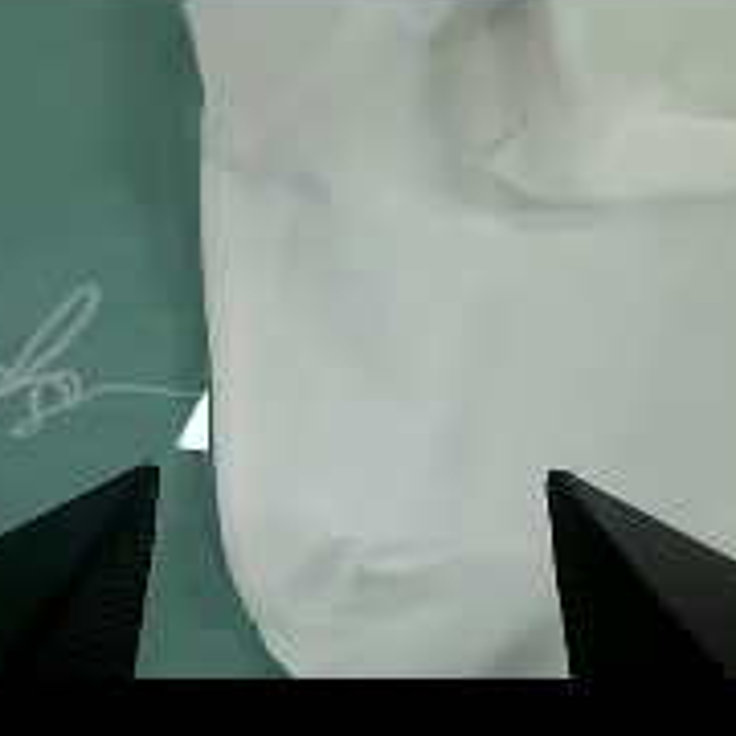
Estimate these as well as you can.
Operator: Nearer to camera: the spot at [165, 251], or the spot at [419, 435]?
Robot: spot at [165, 251]
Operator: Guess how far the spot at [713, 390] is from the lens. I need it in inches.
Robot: 13.4
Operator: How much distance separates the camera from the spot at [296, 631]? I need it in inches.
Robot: 12.6
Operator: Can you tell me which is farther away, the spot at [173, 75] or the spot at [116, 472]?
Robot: spot at [116, 472]
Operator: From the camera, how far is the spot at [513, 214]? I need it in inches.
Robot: 10.3
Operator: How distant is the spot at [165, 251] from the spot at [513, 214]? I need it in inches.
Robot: 3.7
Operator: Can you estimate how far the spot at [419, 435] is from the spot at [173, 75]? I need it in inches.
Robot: 5.3
